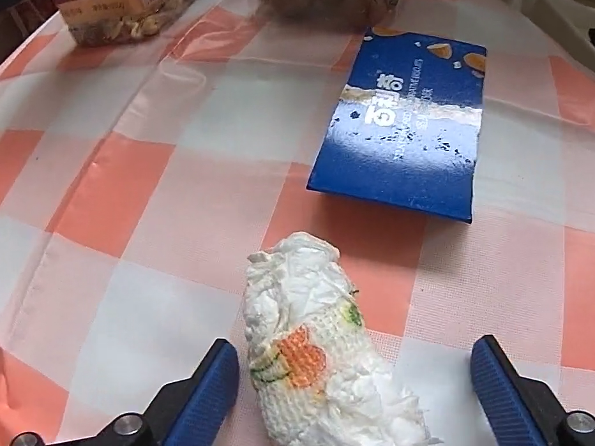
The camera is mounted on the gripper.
If you read the image row by row starting at the bottom edge, which of the blue packet near x=403, y=133 or the tissue wad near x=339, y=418 comes up first?
The tissue wad
First claim: the tissue wad is closer to the camera than the blue packet near x=403, y=133. Second claim: the blue packet near x=403, y=133 is closer to the camera than the tissue wad. Which should be accepted, the second claim or the first claim?
The first claim
Turn the image a quarter turn counterclockwise. Which of the blue packet near x=403, y=133 or the tissue wad would then be further left?
The blue packet
To stretch a string straight from the camera to one object, which needs the longer string, the tissue wad or the blue packet near x=403, y=133?
The blue packet
